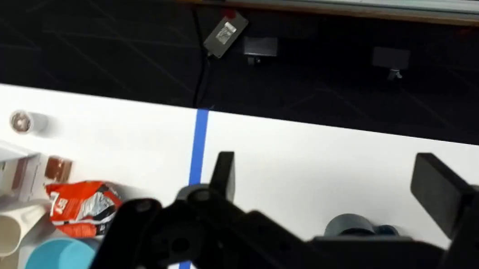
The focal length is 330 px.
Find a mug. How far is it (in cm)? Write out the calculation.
Pixel: (7, 227)
Endpoints: (11, 209), (20, 245)
Apparent size = √((20 − 11)² + (245 − 209)²) = 37 px
Real size ≈ 6.4 cm
Distance = focal length × real size / apparent size = 330 × 6.4 / 37 = 57.1 cm
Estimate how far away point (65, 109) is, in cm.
66.3
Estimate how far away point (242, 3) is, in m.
0.548
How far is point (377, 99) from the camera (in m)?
1.313
